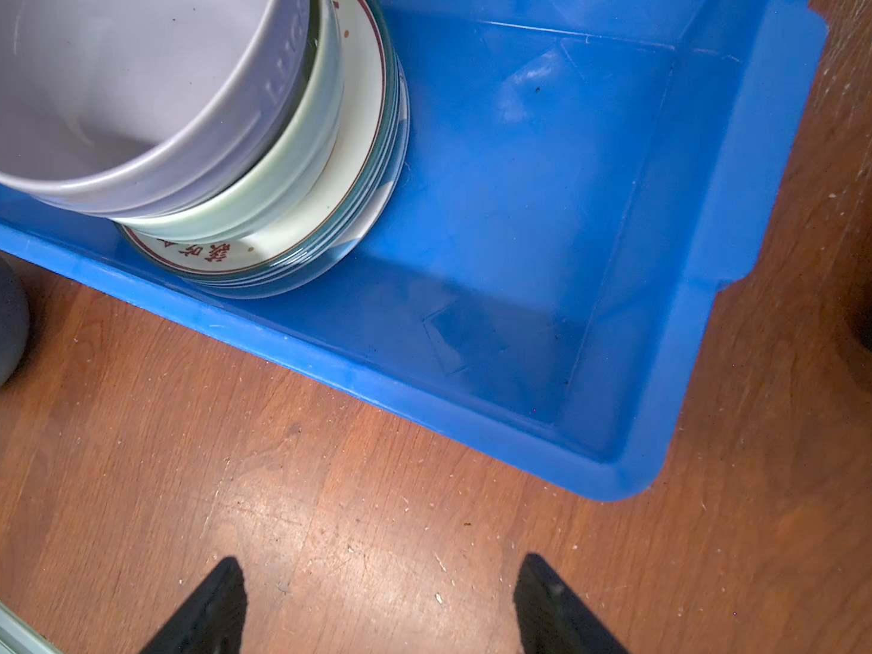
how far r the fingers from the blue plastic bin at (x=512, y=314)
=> 17.2 centimeters
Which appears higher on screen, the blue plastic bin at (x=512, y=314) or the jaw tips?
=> the blue plastic bin at (x=512, y=314)
